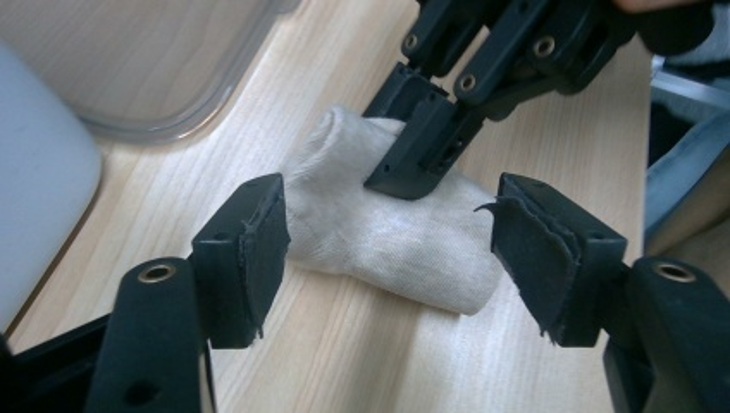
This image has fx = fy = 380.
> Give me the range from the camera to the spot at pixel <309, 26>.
About 201 mm
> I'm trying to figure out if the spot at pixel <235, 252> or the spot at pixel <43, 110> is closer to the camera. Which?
The spot at pixel <235, 252>
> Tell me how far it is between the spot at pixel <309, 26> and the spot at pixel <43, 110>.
About 127 mm
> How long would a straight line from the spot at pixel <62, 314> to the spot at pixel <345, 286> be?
About 106 mm
